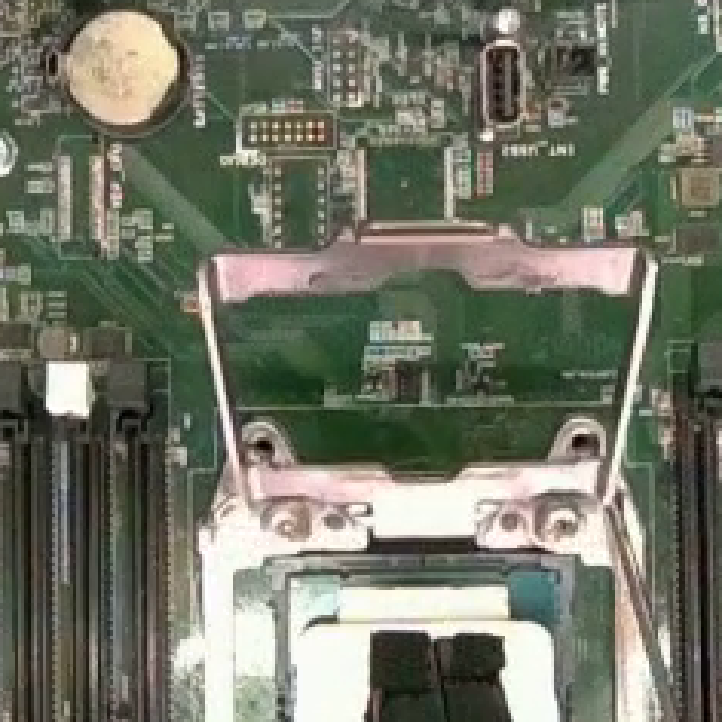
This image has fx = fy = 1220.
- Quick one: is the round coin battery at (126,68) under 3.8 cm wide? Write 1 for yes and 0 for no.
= 1
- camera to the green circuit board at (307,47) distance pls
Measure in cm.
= 21.5
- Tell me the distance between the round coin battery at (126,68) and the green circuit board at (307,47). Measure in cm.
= 3.2
